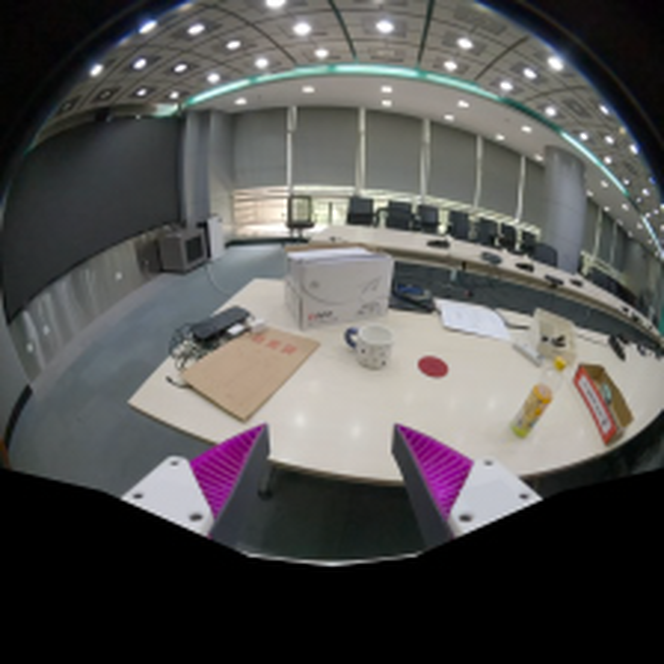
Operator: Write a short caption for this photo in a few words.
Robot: Gripper facing a cluttered conference room table
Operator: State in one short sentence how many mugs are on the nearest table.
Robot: There is one mug on the nearest table.
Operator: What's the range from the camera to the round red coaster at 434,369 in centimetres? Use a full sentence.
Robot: The estimated depth of the round red coaster at 434,369 from the camera is 67.6 cm.
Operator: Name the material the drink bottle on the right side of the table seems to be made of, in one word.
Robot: Plastic
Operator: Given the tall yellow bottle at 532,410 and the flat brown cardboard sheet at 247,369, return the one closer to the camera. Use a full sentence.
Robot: The nearer to the camera, of the tall yellow bottle at 532,410 and the flat brown cardboard sheet at 247,369, is the tall yellow bottle.
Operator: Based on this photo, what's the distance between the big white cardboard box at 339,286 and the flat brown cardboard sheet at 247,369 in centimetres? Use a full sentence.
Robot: The distance from the big white cardboard box at 339,286 to the flat brown cardboard sheet at 247,369 is 36.4 cm.
